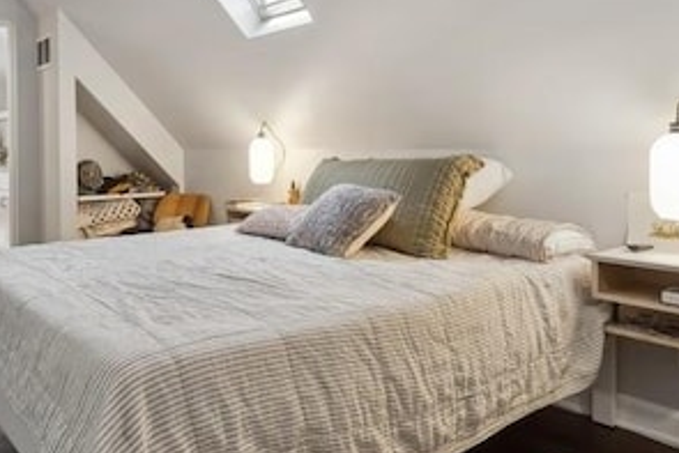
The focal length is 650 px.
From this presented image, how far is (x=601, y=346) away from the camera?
9.22 ft

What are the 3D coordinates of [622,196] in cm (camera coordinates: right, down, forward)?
(109, -15, 294)

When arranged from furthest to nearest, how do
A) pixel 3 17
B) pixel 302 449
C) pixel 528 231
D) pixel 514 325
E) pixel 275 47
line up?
pixel 3 17, pixel 275 47, pixel 528 231, pixel 514 325, pixel 302 449

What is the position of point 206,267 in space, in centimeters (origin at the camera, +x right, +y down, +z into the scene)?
(-51, 15, 243)

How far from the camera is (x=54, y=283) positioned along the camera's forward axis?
204 cm

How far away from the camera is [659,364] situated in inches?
116

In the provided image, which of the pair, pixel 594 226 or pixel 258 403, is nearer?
pixel 258 403

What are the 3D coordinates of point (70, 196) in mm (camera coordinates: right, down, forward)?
(-1901, -201, 4318)

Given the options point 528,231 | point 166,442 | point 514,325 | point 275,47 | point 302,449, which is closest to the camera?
point 166,442

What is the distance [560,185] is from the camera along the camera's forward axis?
10.2 ft

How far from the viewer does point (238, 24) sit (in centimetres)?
348

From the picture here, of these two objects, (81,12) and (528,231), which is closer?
(528,231)

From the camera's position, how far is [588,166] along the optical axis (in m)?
3.03

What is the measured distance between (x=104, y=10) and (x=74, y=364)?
3055 mm

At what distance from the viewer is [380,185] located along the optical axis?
3.13 metres

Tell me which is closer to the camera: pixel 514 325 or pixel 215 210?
pixel 514 325

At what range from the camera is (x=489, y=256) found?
9.49 feet

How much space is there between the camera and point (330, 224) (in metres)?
2.88

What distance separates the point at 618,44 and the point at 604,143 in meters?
0.51

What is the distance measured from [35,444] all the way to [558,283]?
1877 mm

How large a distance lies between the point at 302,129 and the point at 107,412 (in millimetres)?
2823

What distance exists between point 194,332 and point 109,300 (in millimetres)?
417

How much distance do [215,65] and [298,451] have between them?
280 cm
